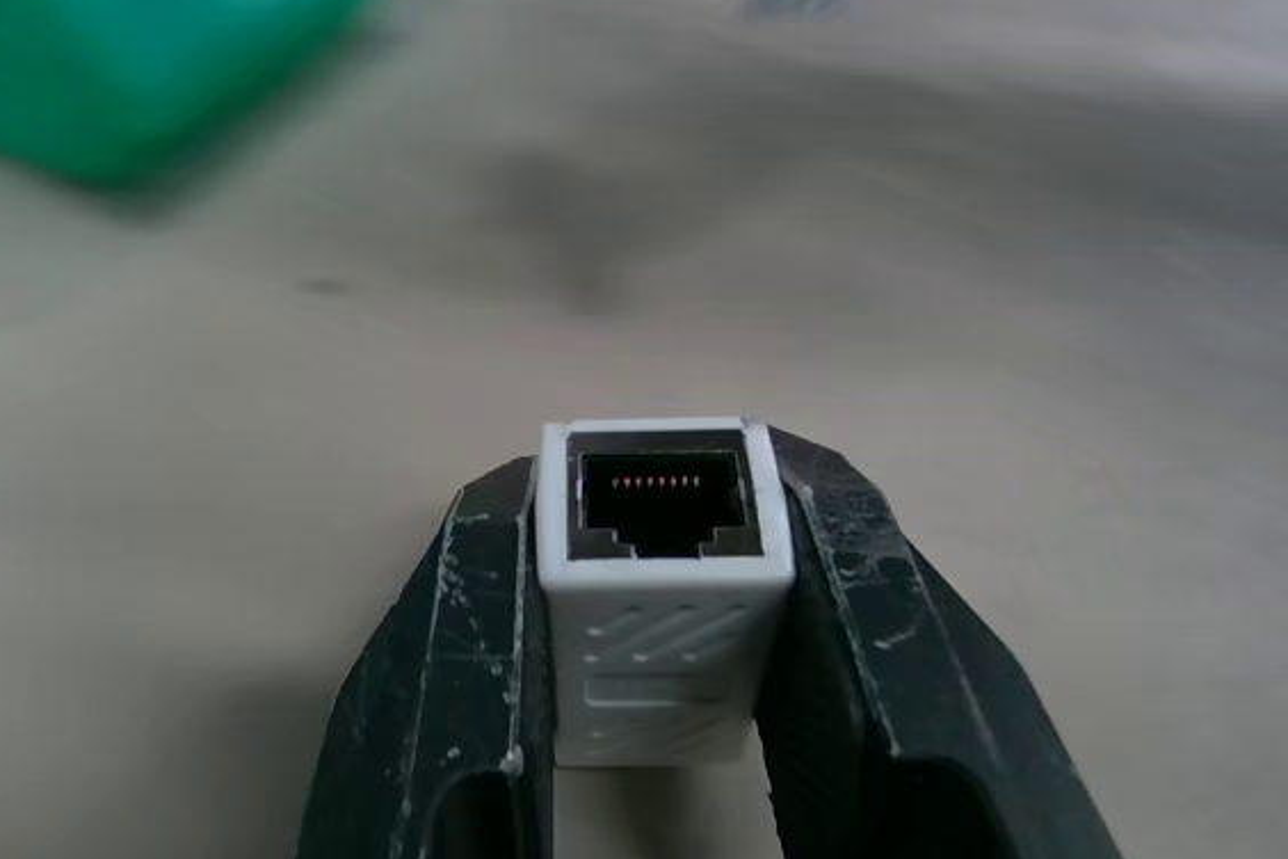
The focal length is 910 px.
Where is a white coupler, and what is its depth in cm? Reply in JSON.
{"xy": [658, 572], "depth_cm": 7.1}
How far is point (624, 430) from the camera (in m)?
0.08
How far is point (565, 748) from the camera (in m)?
0.09
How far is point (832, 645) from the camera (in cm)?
6.4
